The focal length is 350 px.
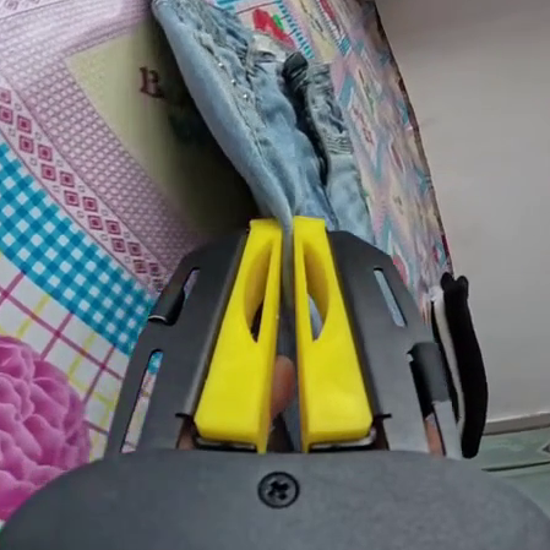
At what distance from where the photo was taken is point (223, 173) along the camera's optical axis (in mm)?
425

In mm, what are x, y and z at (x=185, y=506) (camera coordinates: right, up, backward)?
(-15, -39, -51)

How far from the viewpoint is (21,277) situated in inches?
8.31

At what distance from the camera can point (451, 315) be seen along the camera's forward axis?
1.479 meters

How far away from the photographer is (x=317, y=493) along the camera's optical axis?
53mm

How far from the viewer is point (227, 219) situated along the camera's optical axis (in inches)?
16.42

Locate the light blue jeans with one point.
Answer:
(255,105)

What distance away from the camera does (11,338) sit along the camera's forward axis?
19.9 centimetres

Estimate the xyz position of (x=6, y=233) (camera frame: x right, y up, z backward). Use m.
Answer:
(-0.191, 0.023, -0.203)

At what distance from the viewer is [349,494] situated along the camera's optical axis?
0.052 meters

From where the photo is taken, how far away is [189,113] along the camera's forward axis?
382 millimetres
